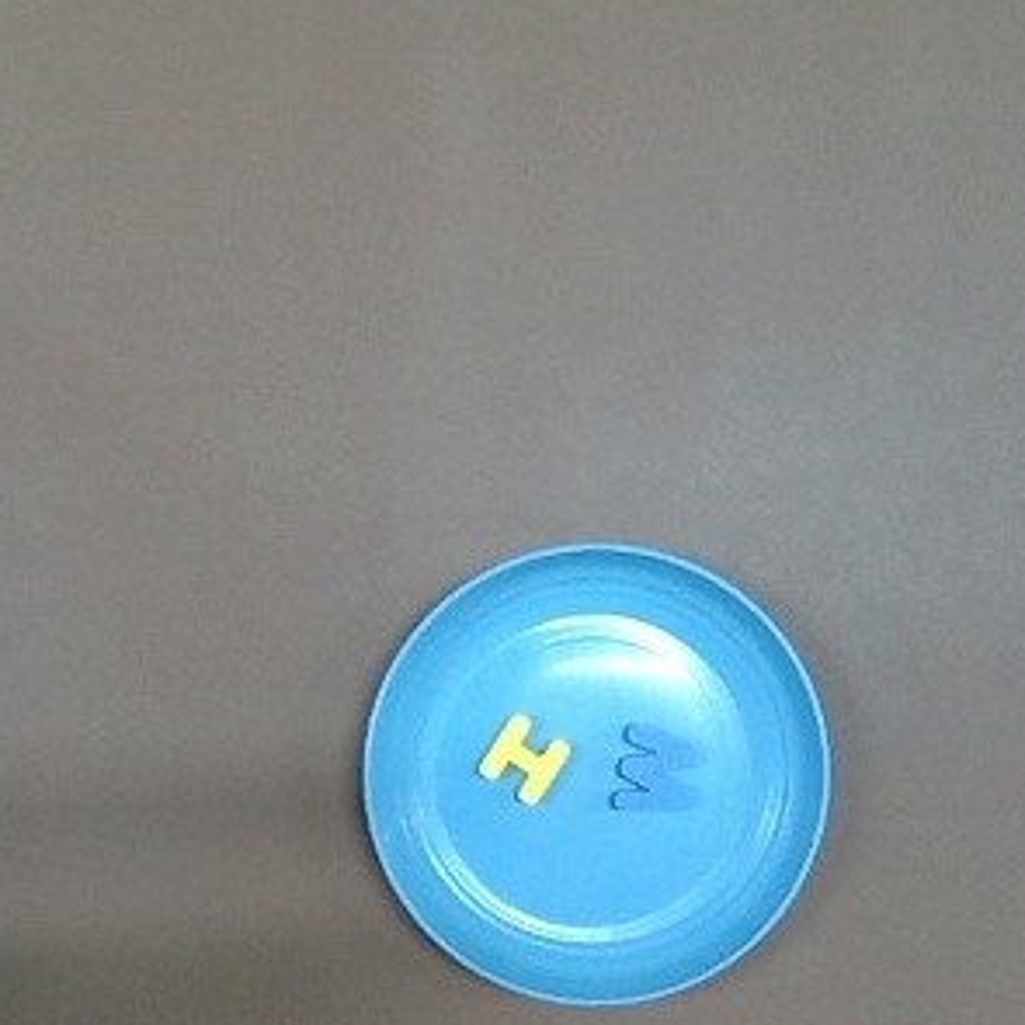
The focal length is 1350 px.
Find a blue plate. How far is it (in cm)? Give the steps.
Pixel: (599, 773)
Endpoints: (366, 774), (832, 774)
Apparent size = 832 - 366 = 466 px
Physical size ≈ 19.8 cm
Distance = focal length * physical size / apparent size = 1350 * 19.8 / 466 = 57.4 cm
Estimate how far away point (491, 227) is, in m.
0.586
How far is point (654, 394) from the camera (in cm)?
58.7
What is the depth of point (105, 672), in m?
0.603
